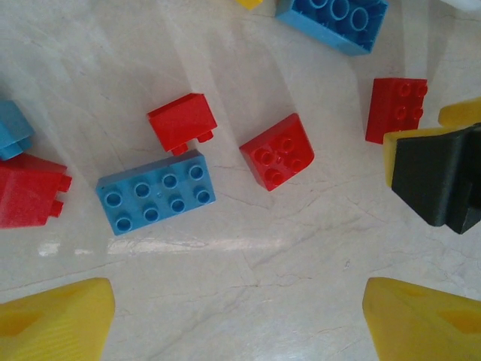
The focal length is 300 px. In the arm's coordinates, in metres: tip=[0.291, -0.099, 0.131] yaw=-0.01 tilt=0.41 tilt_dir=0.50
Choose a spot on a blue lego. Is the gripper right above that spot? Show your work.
Blue lego: at (16, 129)
Where the gripper would land: (183, 204)
Error right in the picture ≈ -0.076 m
Error up in the picture ≈ 0.047 m
Picture right, in the arm's axes = (cos(yaw), sin(yaw)) = (cos(-0.01), sin(-0.01)) = (1.000, -0.010)
Picture up, in the arm's axes = (-sin(yaw), cos(yaw)) = (0.010, 1.000)
Move = error right × picture right + error up × picture up = -0.076 × (1.000, -0.010) + 0.047 × (0.010, 1.000) = (-0.076, 0.048) m
New position = tip + move = (0.291, -0.099) + (-0.076, 0.048) = (0.215, -0.051) m
Distance to move = √((-0.076)² + 0.048²) = 0.090 m
Lined up (within 0.02 m)? 0.090 ≥ 0.02, so no
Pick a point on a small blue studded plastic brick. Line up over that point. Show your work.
Small blue studded plastic brick: at (149, 193)
Where the gripper would land: (183, 204)
Error right in the picture ≈ -0.019 m
Error up in the picture ≈ 0.010 m
Picture right, in the arm's axes = (cos(yaw), sin(yaw)) = (cos(-0.01), sin(-0.01)) = (1.000, -0.010)
Picture up, in the arm's axes = (-sin(yaw), cos(yaw)) = (0.010, 1.000)
Move = error right × picture right + error up × picture up = -0.019 × (1.000, -0.010) + 0.010 × (0.010, 1.000) = (-0.019, 0.010) m
New position = tip + move = (0.291, -0.099) + (-0.019, 0.010) = (0.272, -0.089) m
Distance to move = √((-0.019)² + 0.010²) = 0.021 m
Lined up already (within 0.02 m)? 0.021 ≥ 0.02, so no
